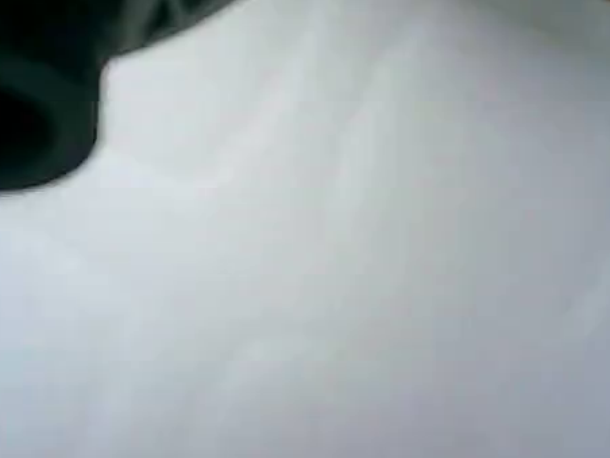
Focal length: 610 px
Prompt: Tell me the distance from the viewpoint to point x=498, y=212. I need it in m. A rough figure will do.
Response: It's 0.27 meters away.

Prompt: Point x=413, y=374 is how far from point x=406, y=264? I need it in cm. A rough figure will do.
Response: Just about 5 centimeters.

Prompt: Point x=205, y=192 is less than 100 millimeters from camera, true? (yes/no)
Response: No

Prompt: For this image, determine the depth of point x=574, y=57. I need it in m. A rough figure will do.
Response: Roughly 0.27 meters.

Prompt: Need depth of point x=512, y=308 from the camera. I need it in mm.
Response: 272 millimeters or so.

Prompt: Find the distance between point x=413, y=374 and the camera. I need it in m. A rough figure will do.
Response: Approximately 0.27 meters.

